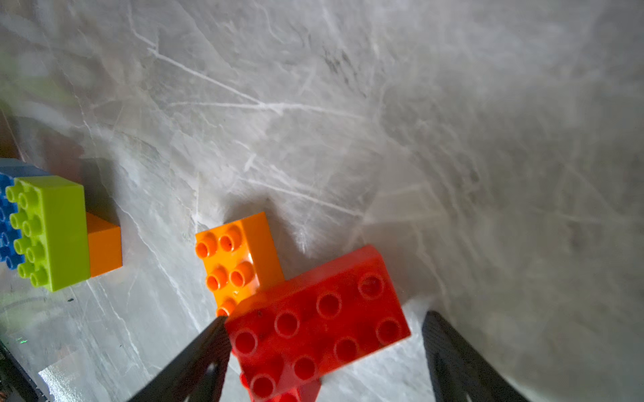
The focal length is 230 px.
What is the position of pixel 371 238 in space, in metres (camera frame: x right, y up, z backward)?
(0.023, -0.016, -0.103)

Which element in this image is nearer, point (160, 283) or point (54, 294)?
point (160, 283)

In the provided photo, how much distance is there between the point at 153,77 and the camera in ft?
0.45

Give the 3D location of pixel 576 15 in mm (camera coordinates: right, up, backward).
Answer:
(78, 53, -69)

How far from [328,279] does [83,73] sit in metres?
0.22

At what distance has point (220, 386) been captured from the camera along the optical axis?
91mm

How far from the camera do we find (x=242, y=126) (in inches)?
4.67

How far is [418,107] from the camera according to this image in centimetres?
8.8

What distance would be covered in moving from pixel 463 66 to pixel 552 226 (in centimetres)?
6.1

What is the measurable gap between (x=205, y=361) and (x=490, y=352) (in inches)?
4.35

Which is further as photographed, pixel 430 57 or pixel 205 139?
pixel 205 139

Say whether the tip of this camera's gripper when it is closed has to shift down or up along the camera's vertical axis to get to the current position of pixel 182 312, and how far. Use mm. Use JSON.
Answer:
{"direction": "down", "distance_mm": 24}

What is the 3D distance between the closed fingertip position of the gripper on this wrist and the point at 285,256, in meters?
0.04

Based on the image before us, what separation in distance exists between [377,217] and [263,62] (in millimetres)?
87

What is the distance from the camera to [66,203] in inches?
5.55

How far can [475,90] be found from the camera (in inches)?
3.18

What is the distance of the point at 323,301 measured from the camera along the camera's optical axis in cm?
8.2

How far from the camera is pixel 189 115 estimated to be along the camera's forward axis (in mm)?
131

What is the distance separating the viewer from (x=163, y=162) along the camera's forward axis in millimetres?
144

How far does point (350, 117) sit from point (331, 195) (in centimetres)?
3.3

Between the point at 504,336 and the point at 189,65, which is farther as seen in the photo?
the point at 189,65

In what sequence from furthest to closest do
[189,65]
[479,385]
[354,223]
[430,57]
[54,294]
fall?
1. [54,294]
2. [189,65]
3. [354,223]
4. [430,57]
5. [479,385]

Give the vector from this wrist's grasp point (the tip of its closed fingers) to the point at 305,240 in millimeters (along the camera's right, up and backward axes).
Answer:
(-8, 32, -20)

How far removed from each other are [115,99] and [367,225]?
0.18 metres

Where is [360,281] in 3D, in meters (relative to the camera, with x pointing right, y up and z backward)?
(0.014, -0.027, -0.080)

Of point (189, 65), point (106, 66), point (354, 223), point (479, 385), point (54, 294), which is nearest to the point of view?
point (479, 385)

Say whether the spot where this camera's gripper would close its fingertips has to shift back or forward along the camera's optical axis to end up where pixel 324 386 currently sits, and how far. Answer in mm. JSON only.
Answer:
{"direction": "forward", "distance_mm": 30}
